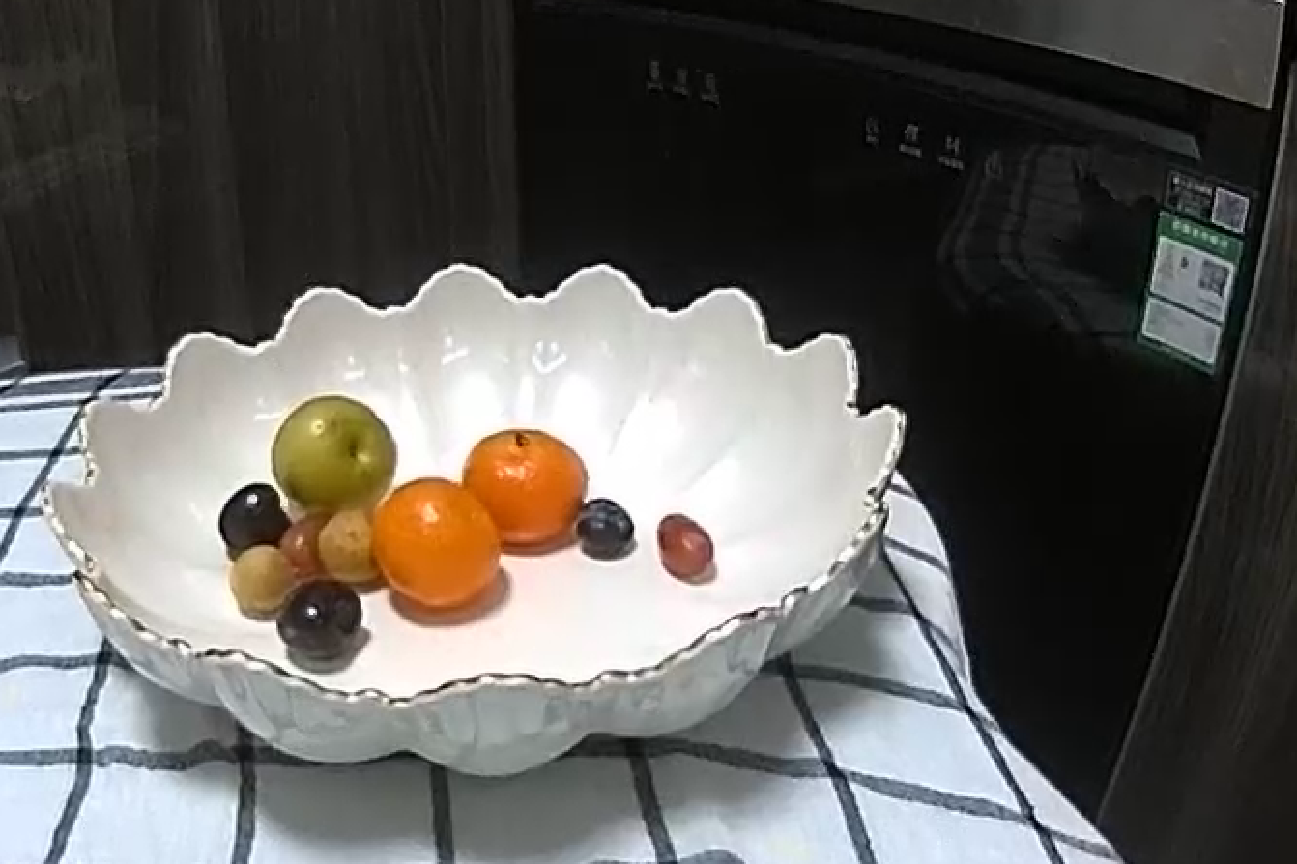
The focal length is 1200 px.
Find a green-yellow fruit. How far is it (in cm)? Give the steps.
Location: (331, 453)
Opposite edges: (273, 469), (393, 439)
Apparent span = sqrt((393 - 273)**2 + (469 - 439)**2) = 124 px
True span ~ 4.7 cm
Depth = focal length * true span / apparent span = 1200 * 4.7 / 124 = 45.5 cm
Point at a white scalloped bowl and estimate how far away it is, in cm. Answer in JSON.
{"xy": [729, 474], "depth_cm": 45.6}
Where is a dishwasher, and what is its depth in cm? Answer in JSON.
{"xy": [901, 244], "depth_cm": 62.0}
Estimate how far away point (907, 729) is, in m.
0.351
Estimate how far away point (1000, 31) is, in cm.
50.8
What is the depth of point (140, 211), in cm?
79.8
